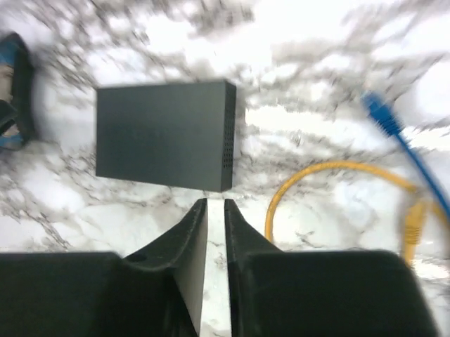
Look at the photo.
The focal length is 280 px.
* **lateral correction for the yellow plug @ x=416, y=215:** Right
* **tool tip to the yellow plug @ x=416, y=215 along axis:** 2 cm
